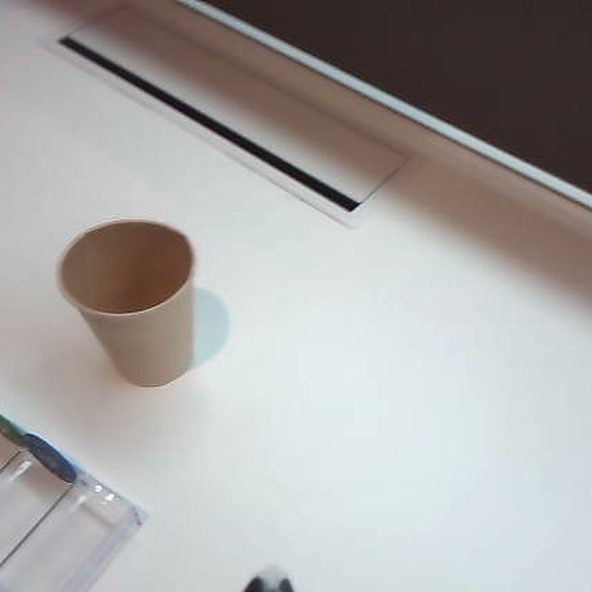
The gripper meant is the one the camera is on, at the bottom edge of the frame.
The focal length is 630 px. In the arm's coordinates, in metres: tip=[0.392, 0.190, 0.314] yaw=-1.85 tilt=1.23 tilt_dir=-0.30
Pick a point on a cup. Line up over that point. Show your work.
Cup: at (127, 271)
Spot straight below the gripper: below the picture
Error right in the picture ≈ -0.112 m
Error up in the picture ≈ 0.252 m
Picture right, in the arm's axes = (cos(yaw), sin(yaw)) = (cos(-1.85), sin(-1.85)) = (-0.276, -0.961)
Picture up, in the arm's axes = (-sin(yaw), cos(yaw)) = (0.961, -0.276)
Move = error right · picture right + error up · picture up = -0.112 · (-0.276, -0.961) + 0.252 · (0.961, -0.276) = (0.273, 0.038) m
Goal = tip + move = (0.392, 0.190) + (0.273, 0.038) = (0.665, 0.228) m
Distance to move = √(0.273² + 0.038²) = 0.276 m
Lined up to begin with (within 0.02 m)? 0.276 ≥ 0.02, so no
